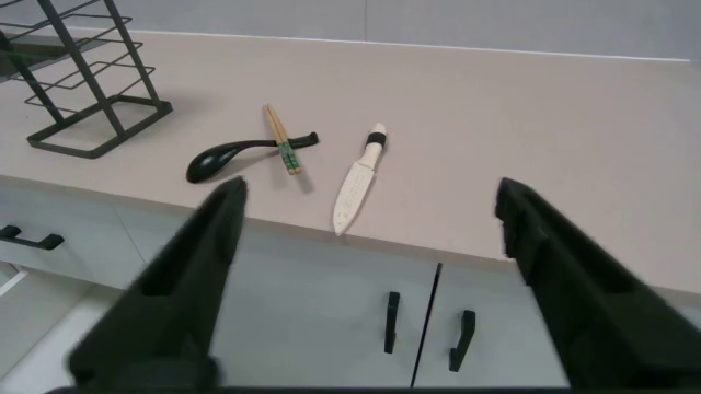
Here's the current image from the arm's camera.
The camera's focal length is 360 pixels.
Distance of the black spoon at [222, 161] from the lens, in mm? 394
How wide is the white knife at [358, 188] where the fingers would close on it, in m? 0.030
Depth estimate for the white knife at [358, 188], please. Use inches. 14.8
